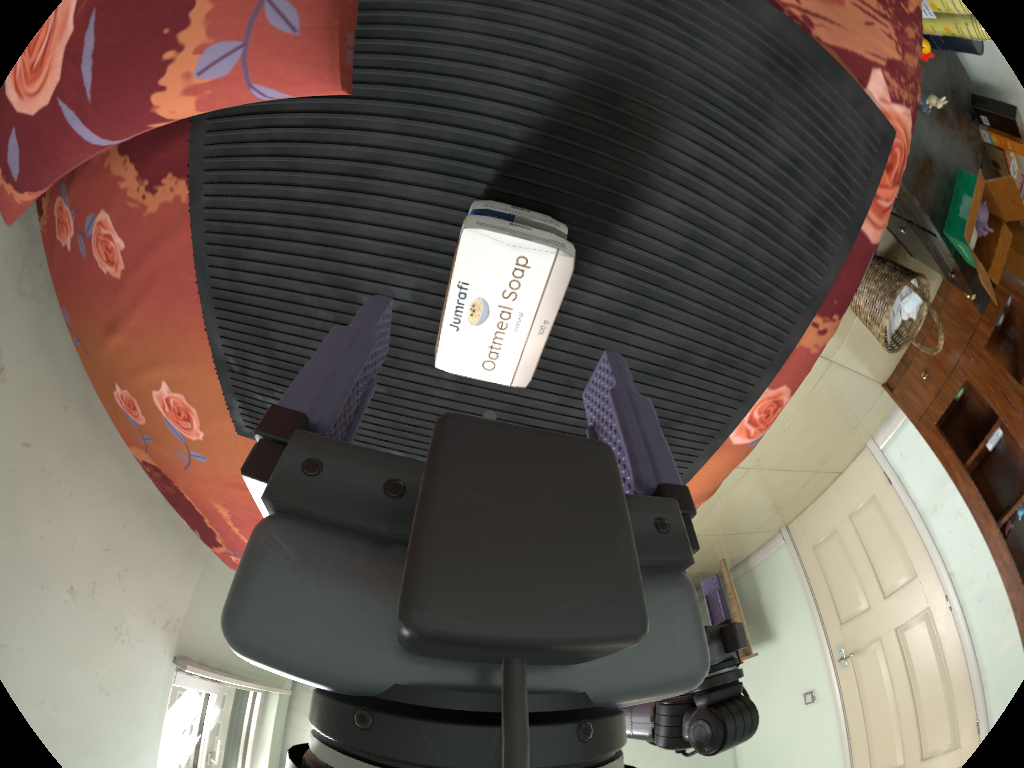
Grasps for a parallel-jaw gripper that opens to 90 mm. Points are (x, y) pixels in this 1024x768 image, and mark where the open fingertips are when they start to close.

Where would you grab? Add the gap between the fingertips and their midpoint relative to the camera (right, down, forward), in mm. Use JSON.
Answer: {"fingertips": [[435, 278], [564, 311]], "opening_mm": 83, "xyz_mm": [-7, -55, 213]}

